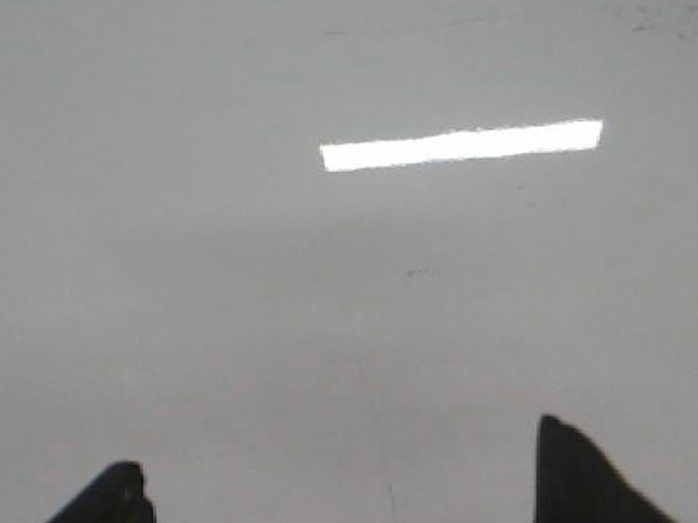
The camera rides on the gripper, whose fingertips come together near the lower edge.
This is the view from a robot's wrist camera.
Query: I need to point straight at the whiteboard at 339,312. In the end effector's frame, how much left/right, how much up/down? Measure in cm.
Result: 0.2 centimetres to the left, 6.1 centimetres down
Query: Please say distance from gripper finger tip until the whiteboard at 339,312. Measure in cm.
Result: 23.6 centimetres
